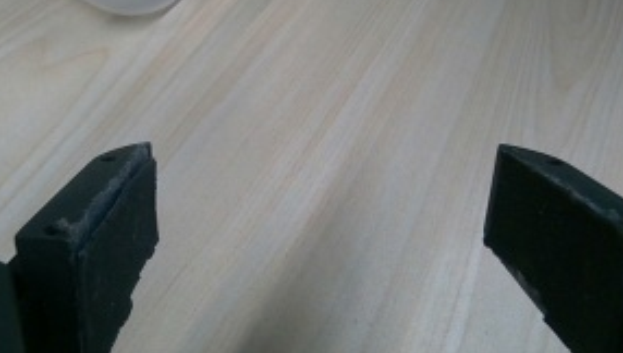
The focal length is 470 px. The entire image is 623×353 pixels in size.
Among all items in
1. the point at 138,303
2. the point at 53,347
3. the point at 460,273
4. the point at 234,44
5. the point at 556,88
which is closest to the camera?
the point at 53,347

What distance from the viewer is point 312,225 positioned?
0.16 meters

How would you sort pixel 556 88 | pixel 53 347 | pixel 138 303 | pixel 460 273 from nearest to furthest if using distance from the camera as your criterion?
1. pixel 53 347
2. pixel 138 303
3. pixel 460 273
4. pixel 556 88

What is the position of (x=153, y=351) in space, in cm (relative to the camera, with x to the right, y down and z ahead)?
(-4.4, 4.9, 13.2)

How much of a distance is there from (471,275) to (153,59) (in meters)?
0.14

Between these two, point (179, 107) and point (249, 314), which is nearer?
point (249, 314)

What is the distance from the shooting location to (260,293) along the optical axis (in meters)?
0.14

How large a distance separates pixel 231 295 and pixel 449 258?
0.07 meters

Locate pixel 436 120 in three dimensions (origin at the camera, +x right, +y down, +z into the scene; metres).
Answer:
(0.049, -0.022, 0.189)

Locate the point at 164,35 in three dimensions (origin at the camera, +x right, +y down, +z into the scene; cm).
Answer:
(-5.8, -5.6, 18.1)

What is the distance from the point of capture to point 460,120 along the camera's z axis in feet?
0.63

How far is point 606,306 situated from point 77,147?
0.487ft

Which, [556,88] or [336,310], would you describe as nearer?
[336,310]

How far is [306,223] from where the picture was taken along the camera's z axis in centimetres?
15.8

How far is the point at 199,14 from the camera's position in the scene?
0.19m

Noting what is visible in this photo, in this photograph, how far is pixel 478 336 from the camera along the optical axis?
0.15 m

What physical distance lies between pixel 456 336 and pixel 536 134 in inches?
3.64

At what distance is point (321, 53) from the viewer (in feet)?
0.63

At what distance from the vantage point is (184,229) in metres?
0.15

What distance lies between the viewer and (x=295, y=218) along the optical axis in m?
0.16

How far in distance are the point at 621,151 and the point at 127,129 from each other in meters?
0.20

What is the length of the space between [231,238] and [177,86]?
6.2 centimetres

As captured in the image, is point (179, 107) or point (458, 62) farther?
point (458, 62)
